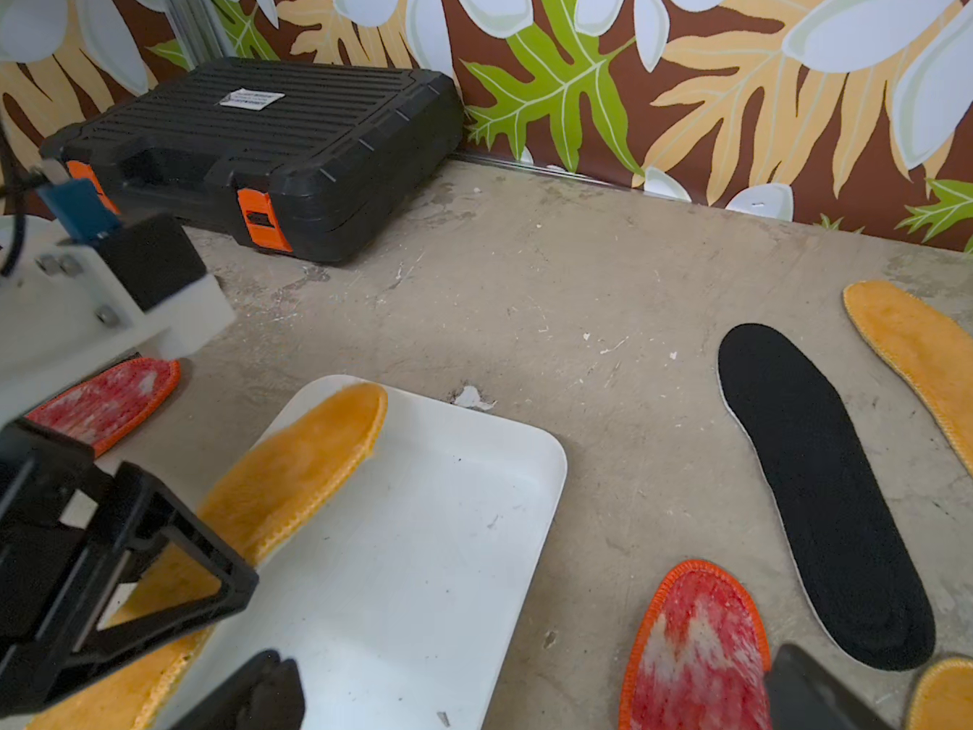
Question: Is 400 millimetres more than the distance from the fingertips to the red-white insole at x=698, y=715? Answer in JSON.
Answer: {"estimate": true}

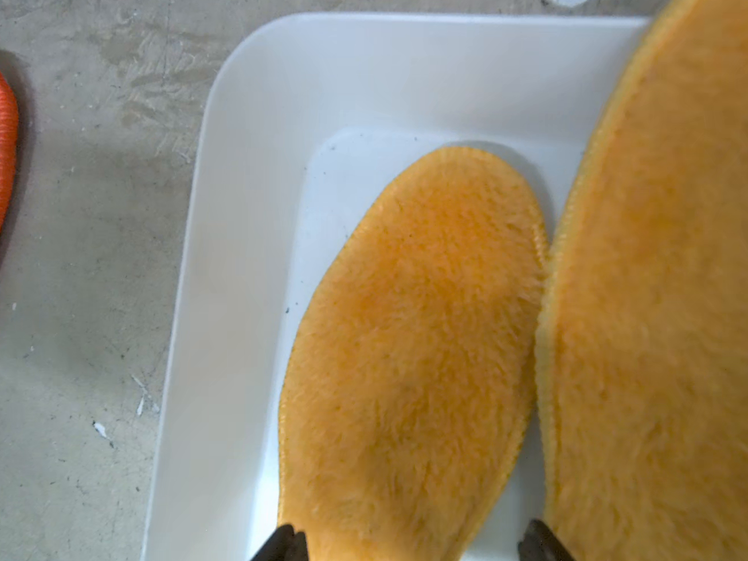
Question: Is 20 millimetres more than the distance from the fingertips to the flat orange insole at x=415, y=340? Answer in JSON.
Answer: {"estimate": false}

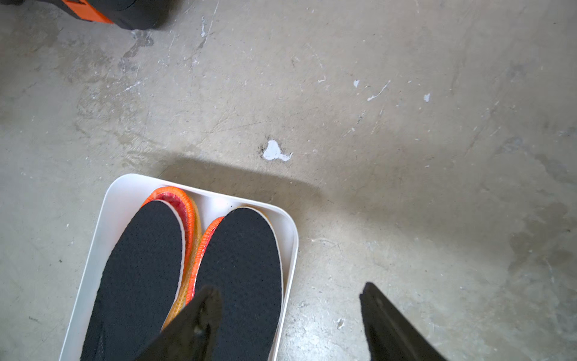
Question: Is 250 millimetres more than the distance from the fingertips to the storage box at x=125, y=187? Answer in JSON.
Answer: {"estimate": true}

